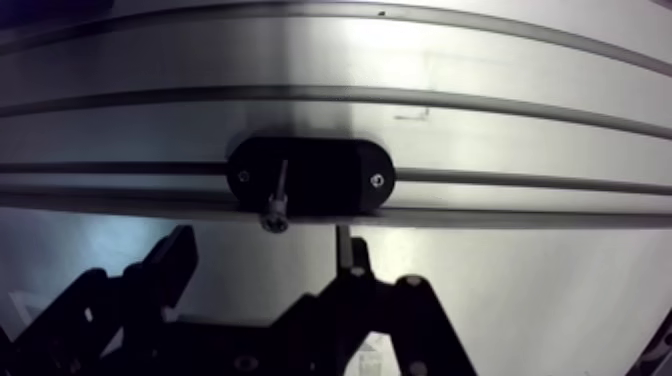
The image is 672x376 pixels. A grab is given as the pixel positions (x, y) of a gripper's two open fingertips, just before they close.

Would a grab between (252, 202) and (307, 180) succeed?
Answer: Yes

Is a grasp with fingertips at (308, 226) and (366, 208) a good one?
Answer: No

